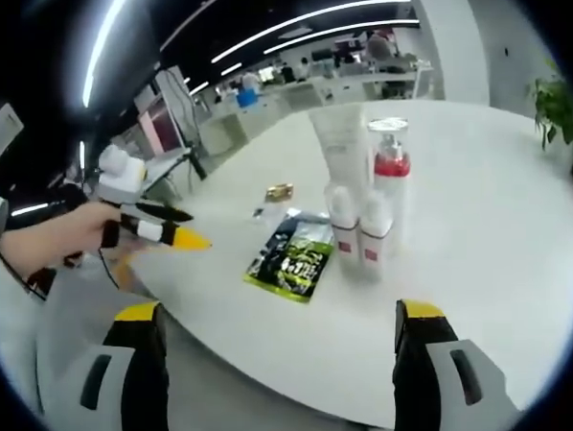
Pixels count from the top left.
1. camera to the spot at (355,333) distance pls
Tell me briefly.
0.185 meters, roughly.
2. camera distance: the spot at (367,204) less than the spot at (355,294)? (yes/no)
yes
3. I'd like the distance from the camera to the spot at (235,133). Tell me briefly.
About 3.263 meters.
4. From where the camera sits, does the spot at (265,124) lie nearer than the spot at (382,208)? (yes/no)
no
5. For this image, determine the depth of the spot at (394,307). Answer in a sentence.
I'd estimate 0.190 meters.
